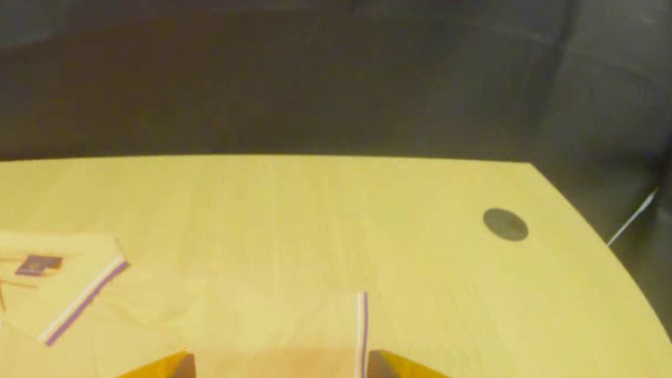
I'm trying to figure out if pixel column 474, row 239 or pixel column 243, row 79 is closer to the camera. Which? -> pixel column 474, row 239
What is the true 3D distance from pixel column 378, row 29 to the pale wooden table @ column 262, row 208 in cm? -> 28.1 cm
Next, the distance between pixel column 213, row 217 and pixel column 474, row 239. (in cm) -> 26.9 cm
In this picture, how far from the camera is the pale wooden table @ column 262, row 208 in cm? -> 36.6 cm
